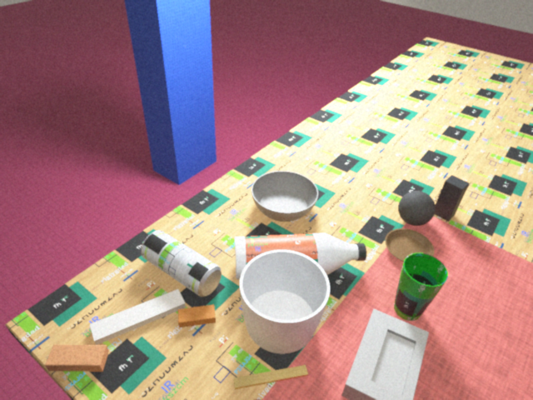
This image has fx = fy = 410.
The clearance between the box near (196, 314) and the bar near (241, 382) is 9.1 cm.
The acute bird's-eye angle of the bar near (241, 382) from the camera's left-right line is 12 deg.
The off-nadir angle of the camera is 50 deg.
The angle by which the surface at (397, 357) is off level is 0 deg.
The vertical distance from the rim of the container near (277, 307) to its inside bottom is 8.2 cm.
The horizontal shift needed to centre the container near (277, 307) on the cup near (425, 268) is 20.1 cm.
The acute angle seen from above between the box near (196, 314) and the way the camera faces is 77 deg.
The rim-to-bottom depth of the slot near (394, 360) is 0.6 cm.
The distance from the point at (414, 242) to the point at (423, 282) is 13.5 cm.
